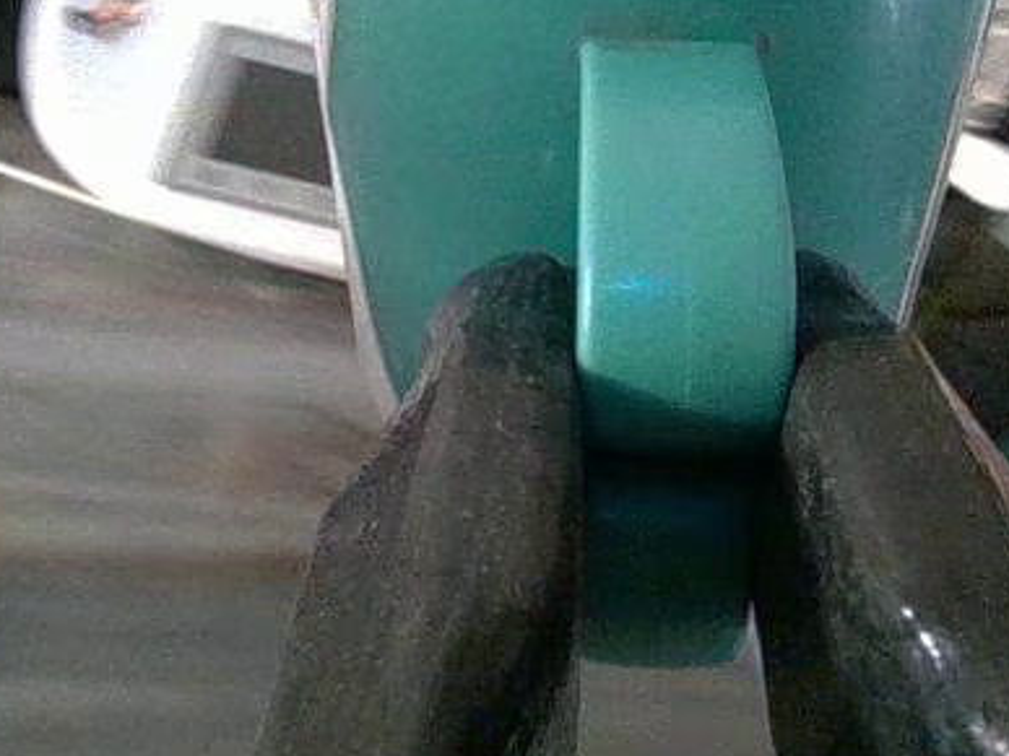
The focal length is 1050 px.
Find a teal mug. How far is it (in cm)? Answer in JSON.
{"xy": [654, 9], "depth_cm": 8.6}
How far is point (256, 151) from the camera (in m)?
0.456
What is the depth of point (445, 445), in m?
0.065
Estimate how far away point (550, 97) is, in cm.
9.2
